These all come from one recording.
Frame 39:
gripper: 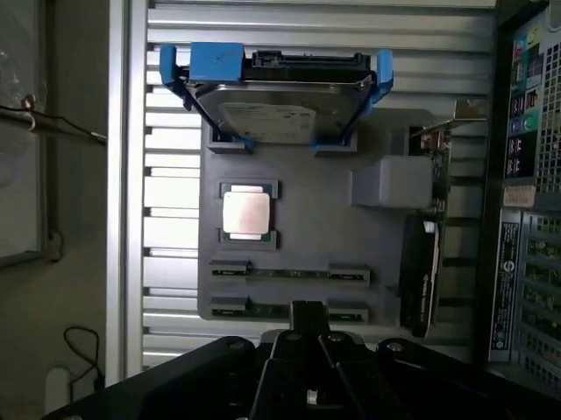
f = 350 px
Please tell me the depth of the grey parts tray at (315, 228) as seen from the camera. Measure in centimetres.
32.5 centimeters
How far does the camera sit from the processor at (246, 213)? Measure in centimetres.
31.3 centimeters
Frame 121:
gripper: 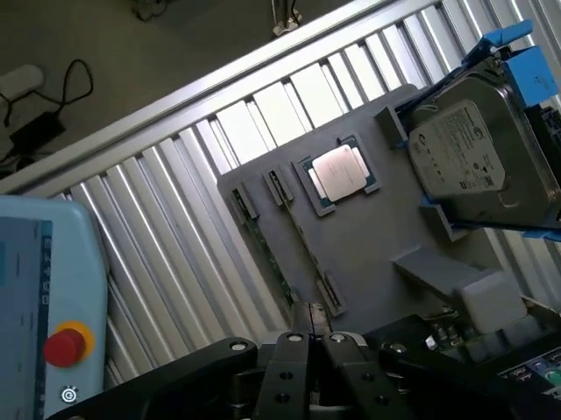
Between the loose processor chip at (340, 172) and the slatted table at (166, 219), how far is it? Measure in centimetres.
17.2 centimeters
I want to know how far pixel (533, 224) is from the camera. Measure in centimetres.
19.9 centimeters
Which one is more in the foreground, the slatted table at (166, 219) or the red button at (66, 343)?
The red button
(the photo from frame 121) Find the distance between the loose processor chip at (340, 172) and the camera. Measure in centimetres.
30.7 centimeters
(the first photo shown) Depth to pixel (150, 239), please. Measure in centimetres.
33.9 centimeters
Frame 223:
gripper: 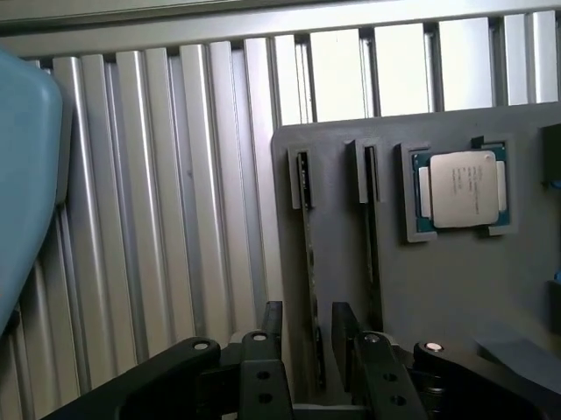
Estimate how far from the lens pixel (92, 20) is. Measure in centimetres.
21.4 centimeters
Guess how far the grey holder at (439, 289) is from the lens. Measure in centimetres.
20.9 centimeters
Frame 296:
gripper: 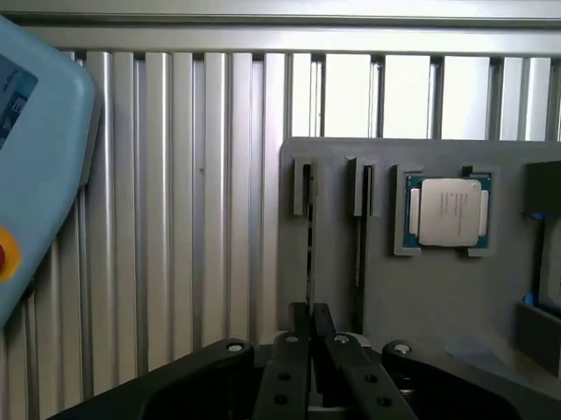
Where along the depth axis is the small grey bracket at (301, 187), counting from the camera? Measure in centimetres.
21.0 centimeters
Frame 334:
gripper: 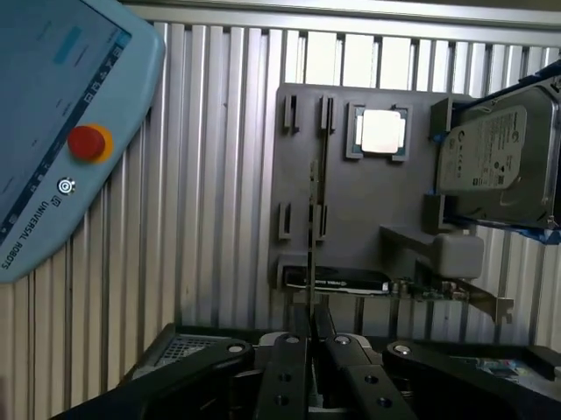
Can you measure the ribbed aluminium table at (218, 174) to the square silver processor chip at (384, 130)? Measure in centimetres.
17.6 centimeters
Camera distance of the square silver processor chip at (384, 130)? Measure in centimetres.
34.5 centimeters
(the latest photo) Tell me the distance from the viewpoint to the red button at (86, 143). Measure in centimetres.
30.6 centimeters
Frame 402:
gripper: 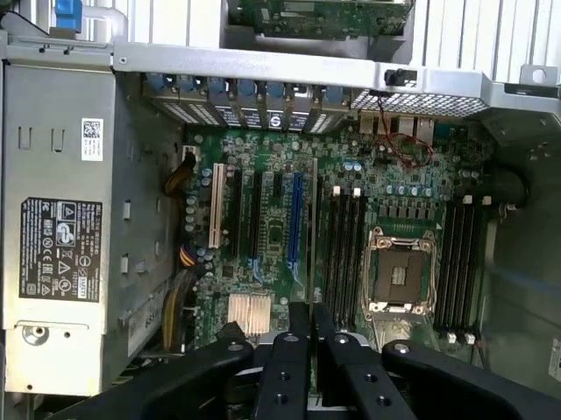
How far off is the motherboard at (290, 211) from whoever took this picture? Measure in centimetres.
36.5 centimeters
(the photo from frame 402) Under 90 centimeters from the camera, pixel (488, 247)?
Yes
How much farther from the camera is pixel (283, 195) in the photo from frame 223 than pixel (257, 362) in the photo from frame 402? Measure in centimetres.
10.8 centimeters
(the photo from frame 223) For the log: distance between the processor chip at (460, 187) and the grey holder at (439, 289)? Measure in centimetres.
6.3 centimeters
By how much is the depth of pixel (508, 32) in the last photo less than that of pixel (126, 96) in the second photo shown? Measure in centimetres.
79.4 centimeters
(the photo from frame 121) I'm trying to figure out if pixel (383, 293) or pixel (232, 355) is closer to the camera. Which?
Pixel (232, 355)
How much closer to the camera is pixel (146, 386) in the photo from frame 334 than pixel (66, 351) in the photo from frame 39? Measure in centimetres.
113.8 centimeters
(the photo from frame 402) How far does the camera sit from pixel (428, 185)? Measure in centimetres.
36.5 centimeters
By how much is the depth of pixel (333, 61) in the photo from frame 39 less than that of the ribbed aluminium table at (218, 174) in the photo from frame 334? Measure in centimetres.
19.3 centimeters
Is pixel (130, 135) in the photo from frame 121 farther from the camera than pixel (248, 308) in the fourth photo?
Yes
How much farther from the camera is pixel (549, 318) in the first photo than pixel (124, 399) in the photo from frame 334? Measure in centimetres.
19.7 centimeters
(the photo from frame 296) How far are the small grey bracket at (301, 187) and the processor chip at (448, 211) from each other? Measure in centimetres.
9.2 centimeters
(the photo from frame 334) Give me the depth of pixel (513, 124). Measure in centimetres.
25.0 centimeters
